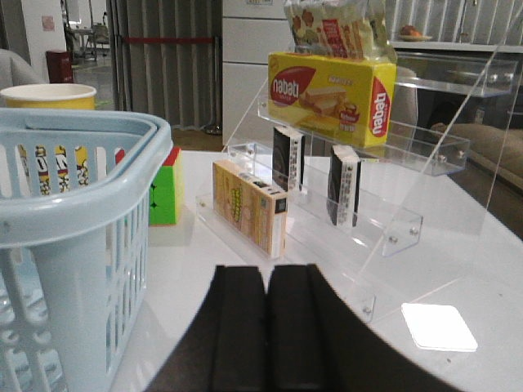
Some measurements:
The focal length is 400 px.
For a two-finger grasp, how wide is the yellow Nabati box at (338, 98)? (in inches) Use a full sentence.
Measured across, the yellow Nabati box at (338, 98) comes to 3.6 inches.

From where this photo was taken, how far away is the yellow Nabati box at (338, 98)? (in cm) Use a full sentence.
The distance between the lens and the yellow Nabati box at (338, 98) is 47.4 centimeters.

